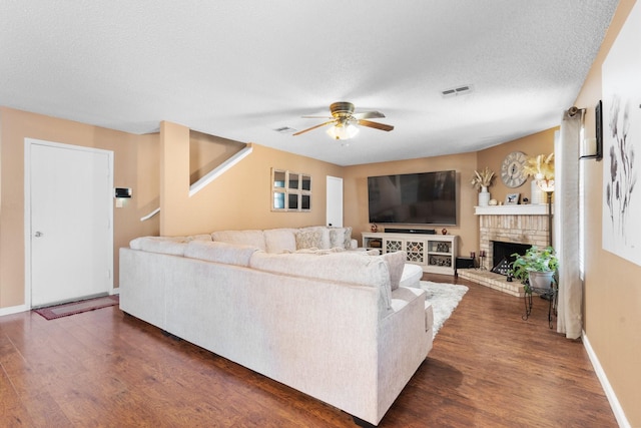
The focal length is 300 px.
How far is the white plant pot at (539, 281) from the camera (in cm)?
336.7
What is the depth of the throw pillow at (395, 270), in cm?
216.0
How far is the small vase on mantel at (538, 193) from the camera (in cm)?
460.9
